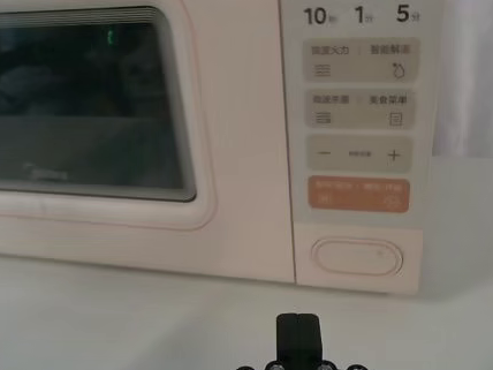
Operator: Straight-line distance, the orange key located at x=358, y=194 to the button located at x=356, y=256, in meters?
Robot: 0.046
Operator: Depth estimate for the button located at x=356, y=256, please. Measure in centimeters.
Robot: 28.9
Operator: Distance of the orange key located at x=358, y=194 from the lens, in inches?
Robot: 10.5
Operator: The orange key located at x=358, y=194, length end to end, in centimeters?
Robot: 5.9
